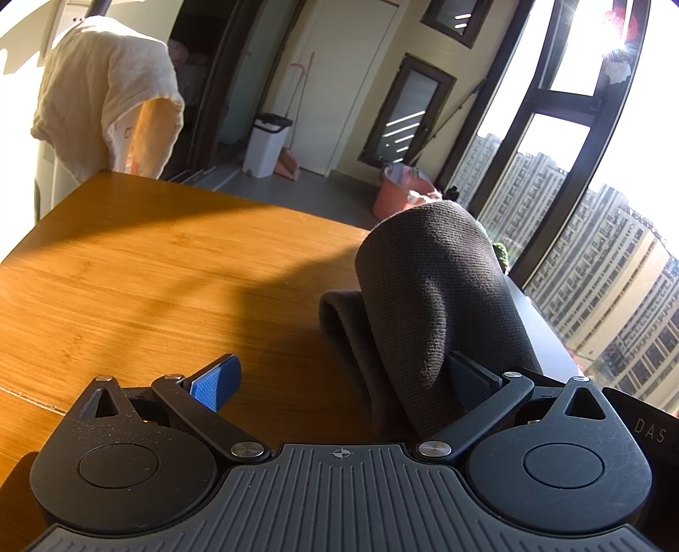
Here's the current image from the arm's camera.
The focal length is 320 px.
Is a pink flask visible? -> no
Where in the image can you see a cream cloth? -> (110, 97)
